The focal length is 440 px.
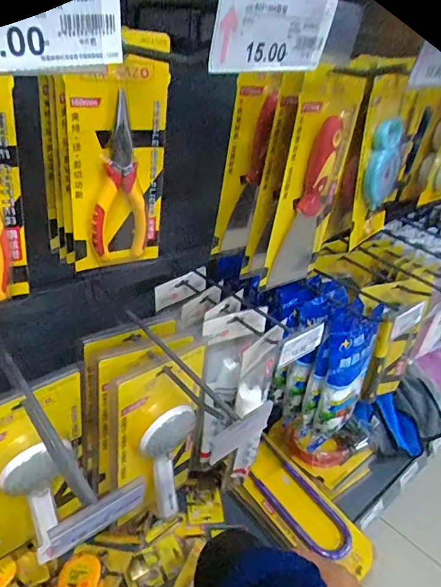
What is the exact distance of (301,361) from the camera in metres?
0.758

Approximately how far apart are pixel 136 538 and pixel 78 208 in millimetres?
720

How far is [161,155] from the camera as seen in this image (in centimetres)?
41.9

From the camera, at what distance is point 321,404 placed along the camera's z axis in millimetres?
749

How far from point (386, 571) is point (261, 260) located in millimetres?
959

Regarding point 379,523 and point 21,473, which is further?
point 379,523

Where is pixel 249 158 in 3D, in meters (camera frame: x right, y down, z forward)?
(0.036, -0.167, 0.537)

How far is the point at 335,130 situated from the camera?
46.1 cm

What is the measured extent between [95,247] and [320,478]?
0.801 m

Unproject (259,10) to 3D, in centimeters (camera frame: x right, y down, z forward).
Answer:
(2.0, -14.5, 22.4)

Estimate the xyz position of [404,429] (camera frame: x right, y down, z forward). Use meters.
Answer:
(0.478, 0.353, 1.133)

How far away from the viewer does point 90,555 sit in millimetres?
805

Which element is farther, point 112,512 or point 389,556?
point 389,556

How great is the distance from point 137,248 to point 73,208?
0.076 m

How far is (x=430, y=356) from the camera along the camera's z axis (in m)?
1.259

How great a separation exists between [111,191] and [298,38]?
0.708 ft

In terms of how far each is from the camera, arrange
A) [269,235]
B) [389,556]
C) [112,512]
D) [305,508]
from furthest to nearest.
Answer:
[389,556]
[305,508]
[269,235]
[112,512]

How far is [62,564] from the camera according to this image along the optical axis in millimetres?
803

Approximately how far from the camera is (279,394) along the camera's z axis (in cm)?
81.6

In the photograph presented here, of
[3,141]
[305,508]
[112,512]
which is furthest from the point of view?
[305,508]

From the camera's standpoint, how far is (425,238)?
3.371 feet

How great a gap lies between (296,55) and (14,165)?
21.8cm

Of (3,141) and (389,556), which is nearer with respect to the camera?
(3,141)
